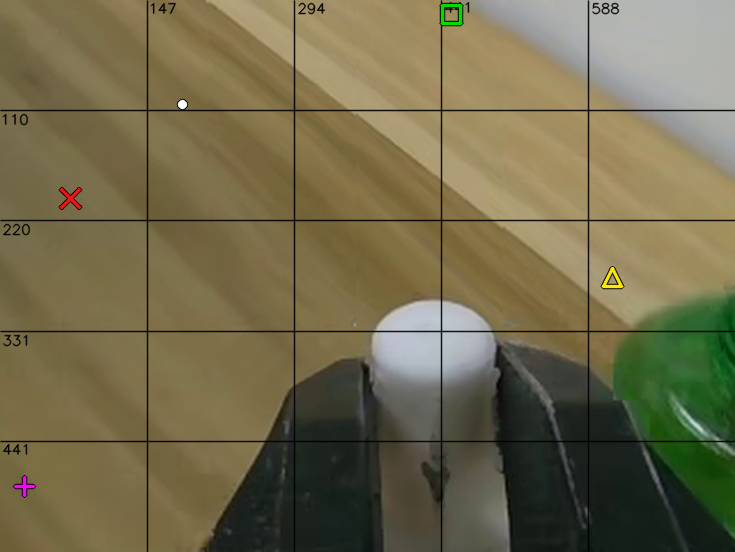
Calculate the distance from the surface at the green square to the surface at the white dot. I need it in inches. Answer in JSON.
{"estimate_in": 3.6}
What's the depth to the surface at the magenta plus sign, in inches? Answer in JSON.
{"estimate_in": 6.4}
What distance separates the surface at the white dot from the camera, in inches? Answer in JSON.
{"estimate_in": 9.4}
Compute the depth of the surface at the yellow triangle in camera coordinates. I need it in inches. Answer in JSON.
{"estimate_in": 8.3}
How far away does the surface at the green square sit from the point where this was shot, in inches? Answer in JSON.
{"estimate_in": 10.9}
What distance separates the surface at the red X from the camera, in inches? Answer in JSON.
{"estimate_in": 8.3}
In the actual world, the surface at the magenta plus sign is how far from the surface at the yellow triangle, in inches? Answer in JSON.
{"estimate_in": 5.3}
